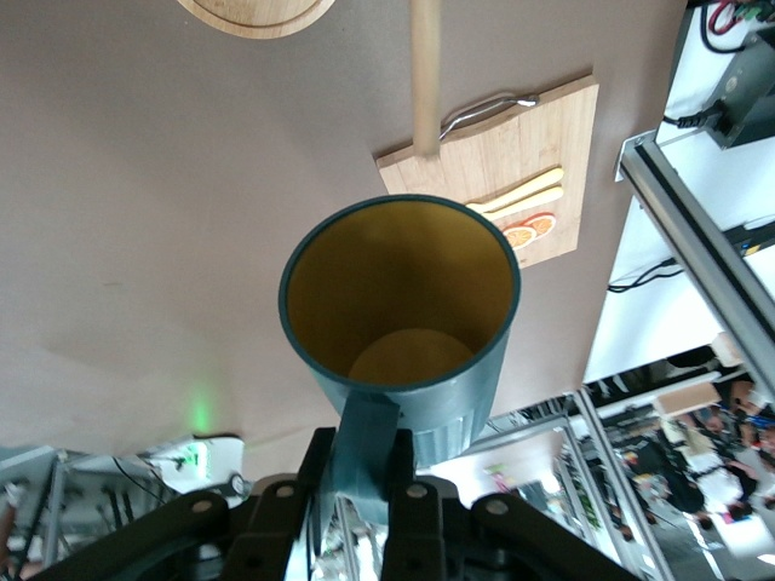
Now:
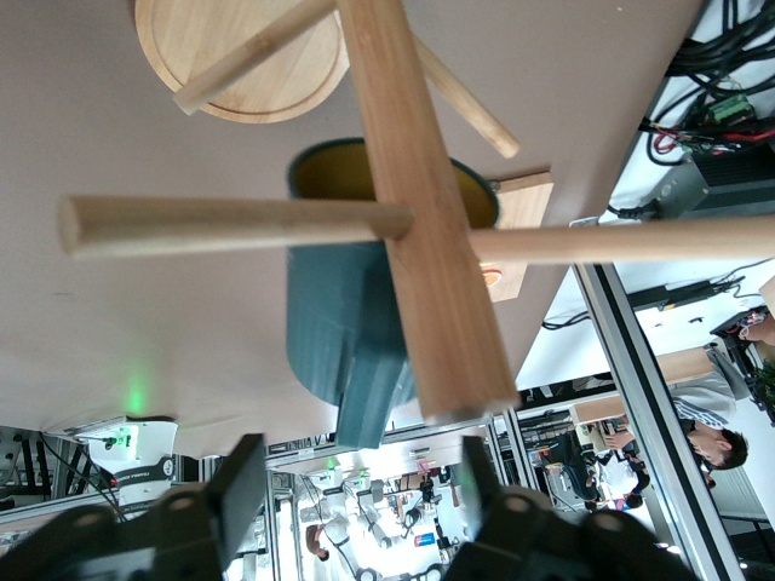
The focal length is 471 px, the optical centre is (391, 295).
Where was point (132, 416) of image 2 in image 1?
[198, 435]
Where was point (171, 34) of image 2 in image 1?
out of view
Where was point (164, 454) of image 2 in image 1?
[232, 471]
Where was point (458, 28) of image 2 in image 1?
out of view
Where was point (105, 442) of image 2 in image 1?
[176, 462]
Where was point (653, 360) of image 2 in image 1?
[749, 268]
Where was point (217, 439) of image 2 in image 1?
[285, 460]
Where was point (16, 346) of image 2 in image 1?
[78, 352]
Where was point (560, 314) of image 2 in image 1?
[625, 275]
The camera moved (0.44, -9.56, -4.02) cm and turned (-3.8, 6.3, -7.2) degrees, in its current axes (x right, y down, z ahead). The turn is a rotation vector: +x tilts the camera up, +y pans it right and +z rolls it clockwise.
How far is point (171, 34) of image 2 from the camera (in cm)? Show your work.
In image 1: out of view, so can't triangulate
Depth ≈ 29.8 cm
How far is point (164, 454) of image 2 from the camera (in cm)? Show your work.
In image 1: (232, 471)
Lens distortion: small
Without the rotation = (232, 471) rotated by (3.8, -6.3, 7.2) degrees = (156, 419)
Parallax in y = 419 − 454 = -35 px
Pixels from centre = 419 − 295 = 124 px
Depth = (focal length × move down − pixels from centre × move ahead) / parallax = (471 × (-9.56) − 124 × (-4.02)) / (-35) = (-4502.76 − (-498.48)) / (-35) = -4004.28 / (-35) = 114.4 cm
